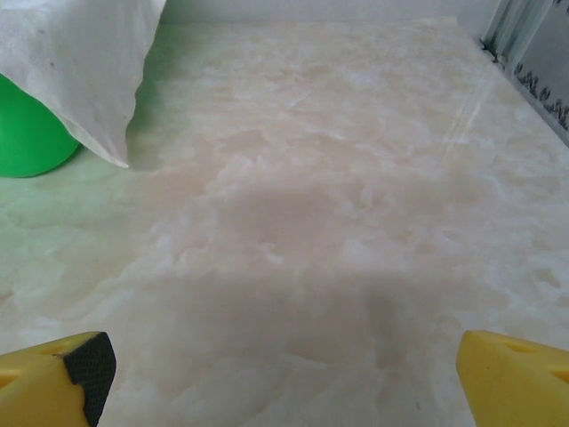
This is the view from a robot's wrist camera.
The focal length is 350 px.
Query: To bring the white cloth at (74, 53) to the middle of the view, should the viewport pan left or right?
Result: Left.
Query: Which side edge, left or right, could the white cloth at (74, 53) reach with the shorter sideways trip?
Result: Left.
